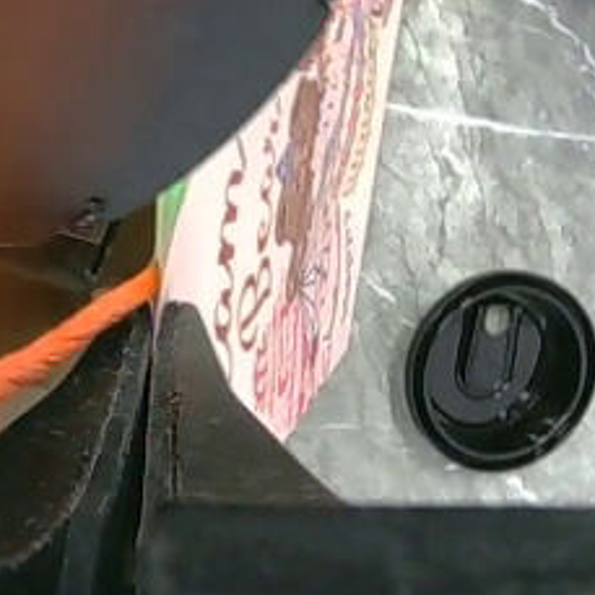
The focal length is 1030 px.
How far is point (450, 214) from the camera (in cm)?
45.7
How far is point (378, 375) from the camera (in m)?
0.454
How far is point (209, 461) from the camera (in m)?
0.088
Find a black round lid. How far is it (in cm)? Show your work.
Position in the image: (500, 367)
Edges: (501, 274), (501, 468)
Size in the image = 468 - 274 = 194 px
Physical size ≈ 8.7 cm
Depth = focal length × physical size / size in the image = 1030 × 8.7 / 194 = 46.2 cm
